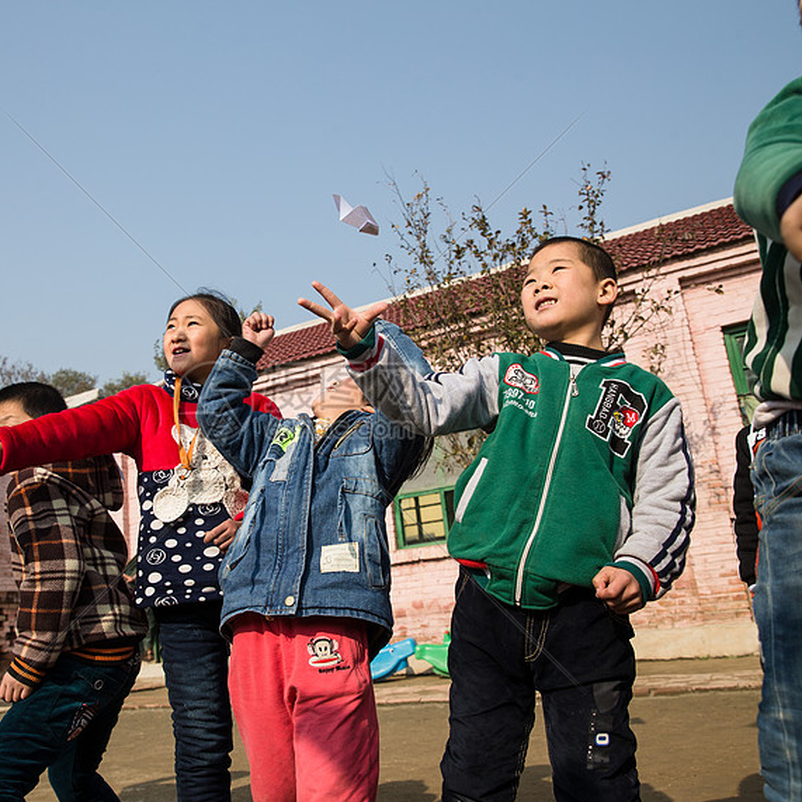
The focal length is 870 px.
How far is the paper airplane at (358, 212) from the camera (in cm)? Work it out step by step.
Edge pixels: (332, 195), (378, 234)
Actual size ≈ 18.3 cm
Size in the image = √((378 − 332)² + (234 − 195)²) = 60 px
Distance from the camera = focal length × actual size ÷ size in the image = 870 × 18.3 ÷ 60 = 265.4 cm
